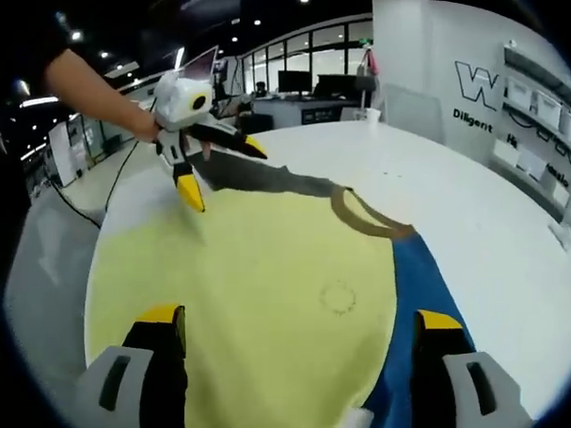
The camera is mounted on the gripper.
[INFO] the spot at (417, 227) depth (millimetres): 241
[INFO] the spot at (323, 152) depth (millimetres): 478
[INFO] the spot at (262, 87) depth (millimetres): 4235
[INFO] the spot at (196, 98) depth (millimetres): 211
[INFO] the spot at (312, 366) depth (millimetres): 118
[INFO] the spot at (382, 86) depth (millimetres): 1917
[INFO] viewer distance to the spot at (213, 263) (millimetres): 208
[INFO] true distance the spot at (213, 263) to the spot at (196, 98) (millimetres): 210
